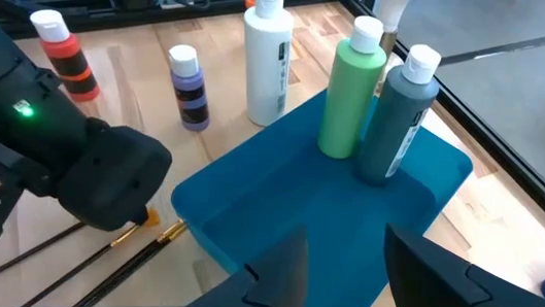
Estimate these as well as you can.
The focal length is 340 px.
displacement to the dark green bottle at (x=399, y=108), fingertip origin, gripper axes

6.0 cm right / 1.1 cm up / 21.6 cm forward

In camera terms, does the TCP go up or down to point at the light green bottle at (x=348, y=88)?

up

Find the distance between the light green bottle at (x=348, y=88) and the camera.

approx. 33.3 cm

